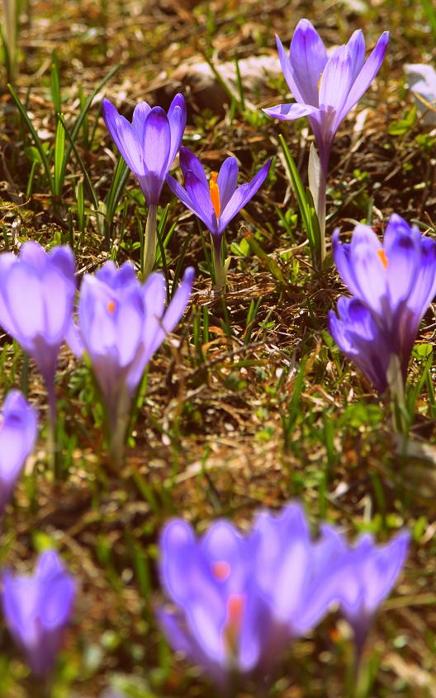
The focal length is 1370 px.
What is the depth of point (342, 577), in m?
0.467
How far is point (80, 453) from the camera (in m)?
0.555
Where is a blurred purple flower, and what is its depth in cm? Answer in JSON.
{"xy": [123, 334], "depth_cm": 52.6}
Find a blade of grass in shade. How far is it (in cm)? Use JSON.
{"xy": [303, 205], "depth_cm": 67.7}
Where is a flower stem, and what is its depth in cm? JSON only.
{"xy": [149, 241], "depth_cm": 65.7}
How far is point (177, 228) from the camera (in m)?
0.742
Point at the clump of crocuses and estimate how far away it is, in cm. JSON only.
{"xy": [265, 590], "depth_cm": 46.0}
